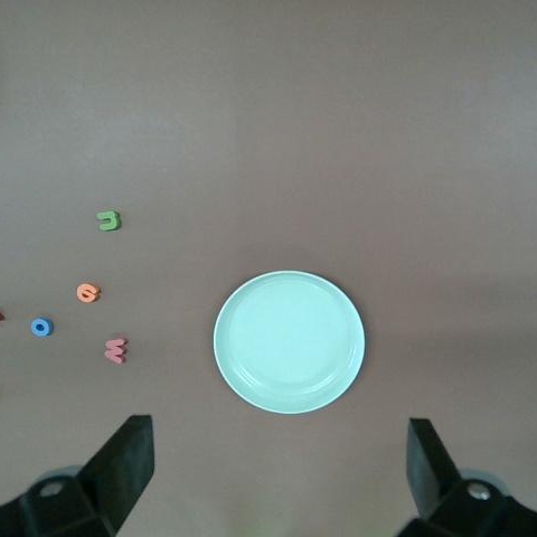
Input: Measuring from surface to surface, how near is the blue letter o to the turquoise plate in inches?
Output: ~9.0 in
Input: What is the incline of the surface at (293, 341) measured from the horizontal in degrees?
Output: ~0°
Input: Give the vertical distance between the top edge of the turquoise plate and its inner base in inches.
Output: ~0.8 in
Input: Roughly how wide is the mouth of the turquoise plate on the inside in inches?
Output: ~7.4 in
